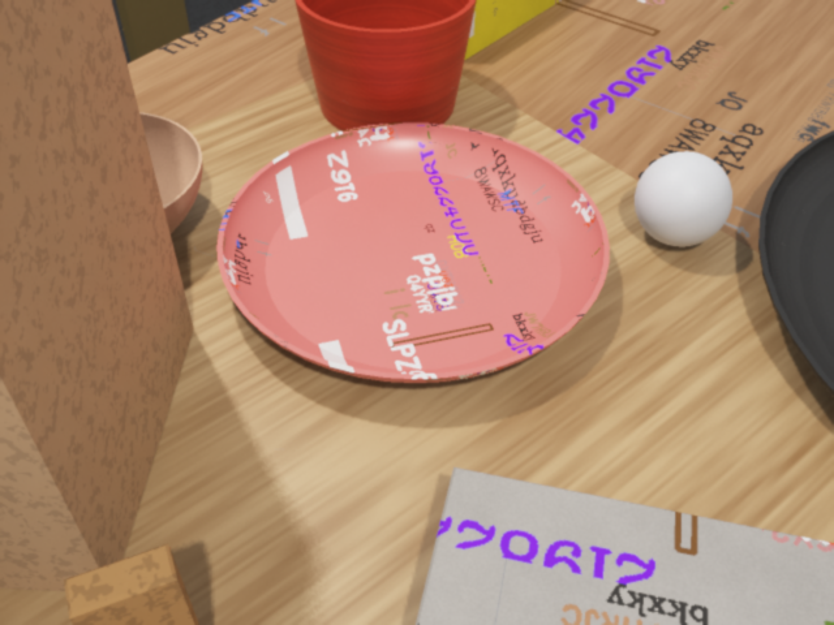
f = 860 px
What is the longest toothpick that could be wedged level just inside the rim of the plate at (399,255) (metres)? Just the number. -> 0.154
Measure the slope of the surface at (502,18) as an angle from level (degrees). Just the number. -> 90
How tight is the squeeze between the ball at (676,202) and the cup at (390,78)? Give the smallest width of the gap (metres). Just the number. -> 0.107
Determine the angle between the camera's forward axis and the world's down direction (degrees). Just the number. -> 45
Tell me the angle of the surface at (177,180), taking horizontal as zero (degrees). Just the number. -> 51
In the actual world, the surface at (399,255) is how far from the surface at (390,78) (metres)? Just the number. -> 0.091
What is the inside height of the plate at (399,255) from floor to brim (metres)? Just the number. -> 0.015
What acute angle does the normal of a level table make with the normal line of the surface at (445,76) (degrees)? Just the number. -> 82
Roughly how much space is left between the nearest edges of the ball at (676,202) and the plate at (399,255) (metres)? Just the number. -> 0.017
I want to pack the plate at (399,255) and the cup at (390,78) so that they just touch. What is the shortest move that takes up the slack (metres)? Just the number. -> 0.010
